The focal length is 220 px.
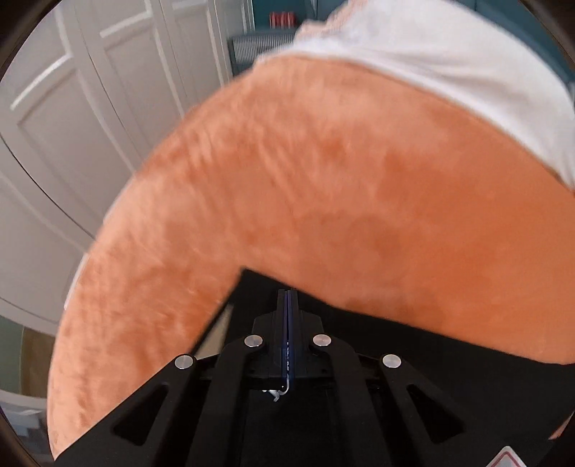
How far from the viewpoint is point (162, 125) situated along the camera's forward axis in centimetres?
78.9

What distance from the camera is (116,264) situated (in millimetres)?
179

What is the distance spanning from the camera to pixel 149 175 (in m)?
0.239

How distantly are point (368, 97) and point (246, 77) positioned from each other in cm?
26.0

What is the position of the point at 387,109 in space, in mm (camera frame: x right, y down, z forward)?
(171, -230, 311)

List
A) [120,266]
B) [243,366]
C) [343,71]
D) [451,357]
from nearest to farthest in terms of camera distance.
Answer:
[243,366], [451,357], [120,266], [343,71]

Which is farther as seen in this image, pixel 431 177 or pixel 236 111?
pixel 236 111

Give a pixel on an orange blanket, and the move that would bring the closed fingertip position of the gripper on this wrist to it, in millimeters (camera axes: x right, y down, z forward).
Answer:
[323, 198], offset (34, -77, 84)

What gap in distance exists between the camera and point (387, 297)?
0.549 feet

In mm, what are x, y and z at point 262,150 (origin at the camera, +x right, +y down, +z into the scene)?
(-32, -108, 249)

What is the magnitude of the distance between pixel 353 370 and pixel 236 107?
37.2 cm

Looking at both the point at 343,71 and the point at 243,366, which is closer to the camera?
the point at 243,366

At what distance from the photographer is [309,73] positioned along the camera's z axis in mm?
381

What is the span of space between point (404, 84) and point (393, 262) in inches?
19.32

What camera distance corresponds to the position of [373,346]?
14.5 centimetres

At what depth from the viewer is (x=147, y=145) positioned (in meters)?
0.756

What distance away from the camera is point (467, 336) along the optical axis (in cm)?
14.3
